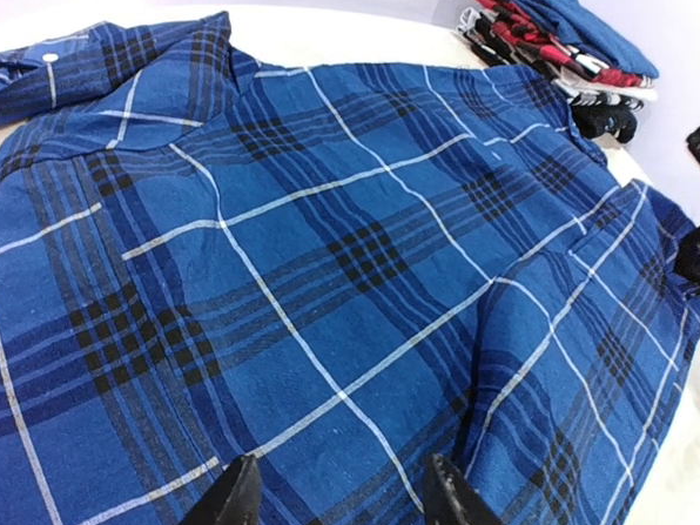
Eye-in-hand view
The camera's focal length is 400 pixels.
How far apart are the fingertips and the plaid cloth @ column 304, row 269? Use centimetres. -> 12.5 cm
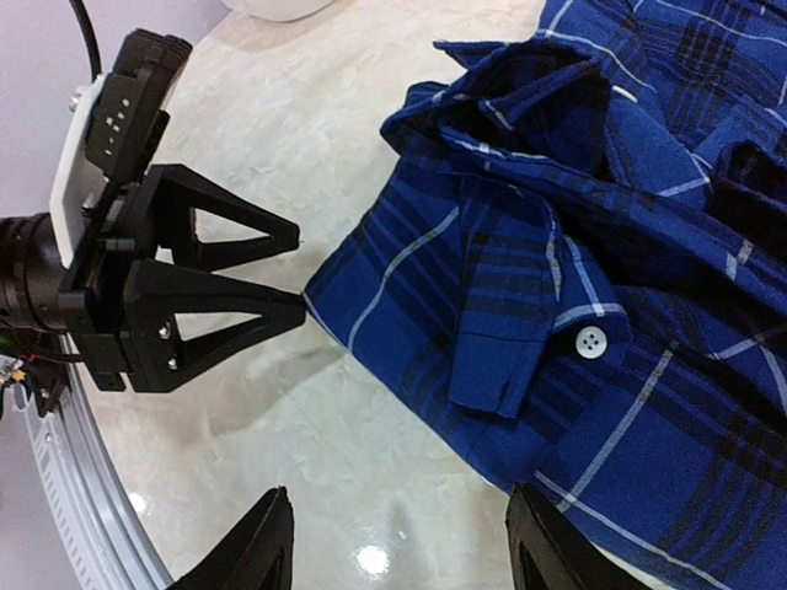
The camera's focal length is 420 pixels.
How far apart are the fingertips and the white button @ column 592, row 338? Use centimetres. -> 9.7 cm
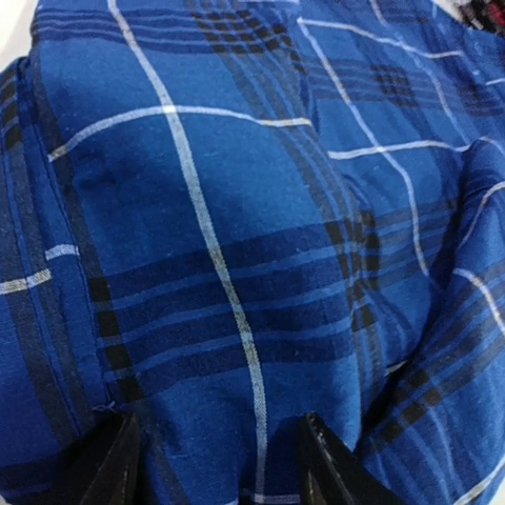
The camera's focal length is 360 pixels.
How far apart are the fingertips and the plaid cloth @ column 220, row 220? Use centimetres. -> 5.9 cm
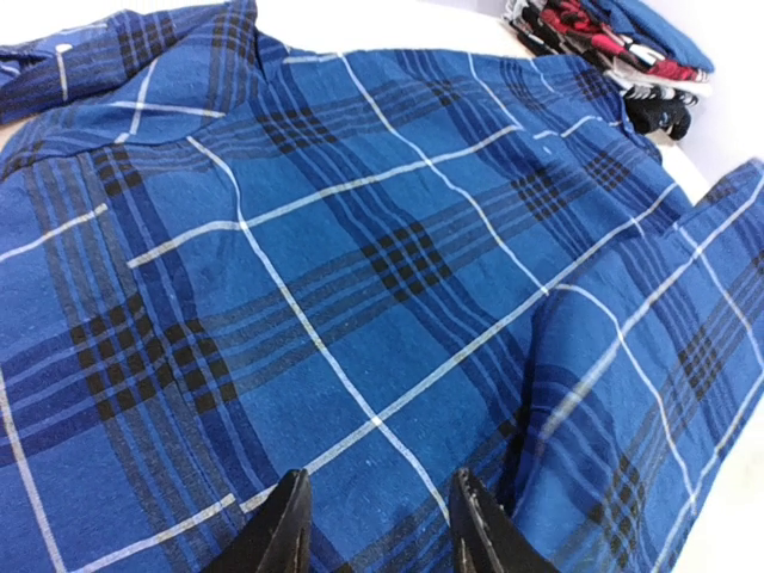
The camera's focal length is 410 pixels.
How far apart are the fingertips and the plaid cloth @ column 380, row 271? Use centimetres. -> 11.4 cm
